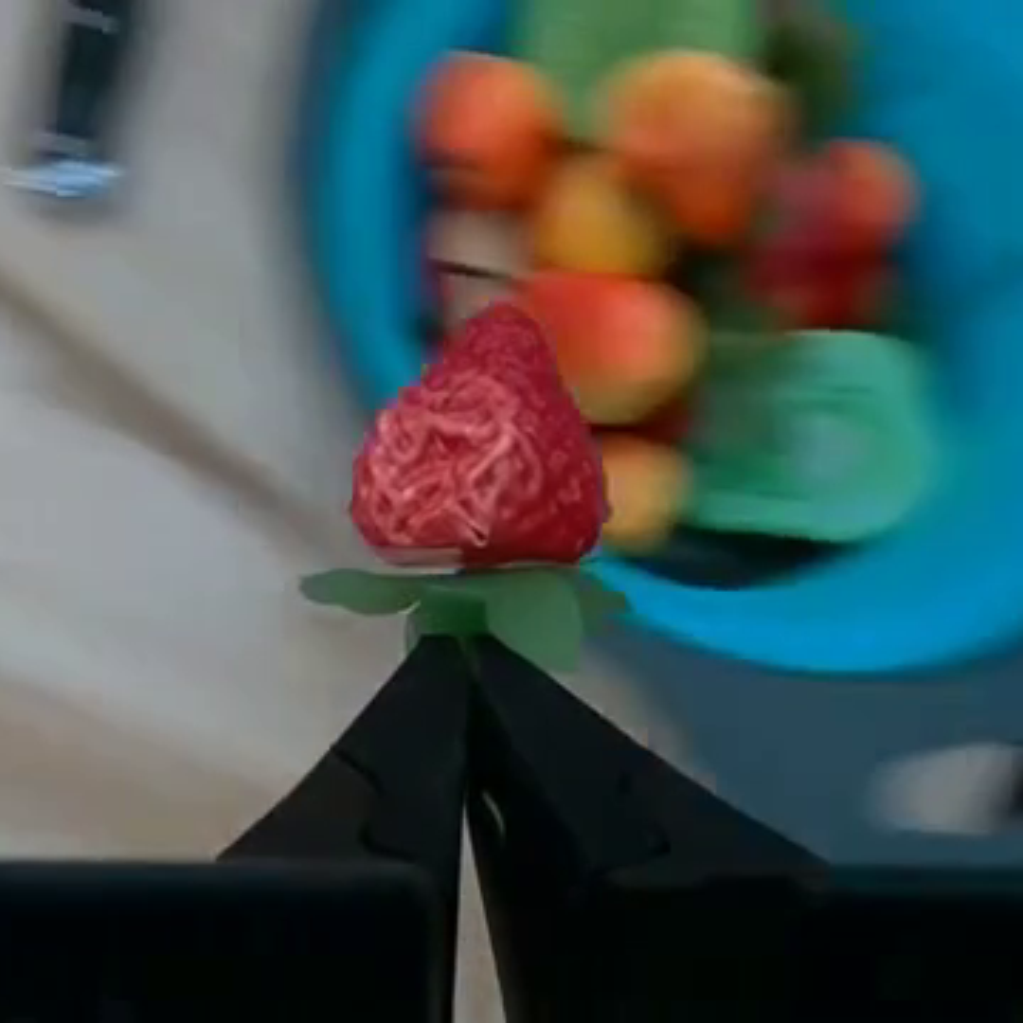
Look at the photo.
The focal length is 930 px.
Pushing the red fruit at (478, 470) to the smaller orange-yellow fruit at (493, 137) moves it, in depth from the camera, farther
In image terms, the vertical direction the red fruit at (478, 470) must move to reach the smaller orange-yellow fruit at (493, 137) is up.
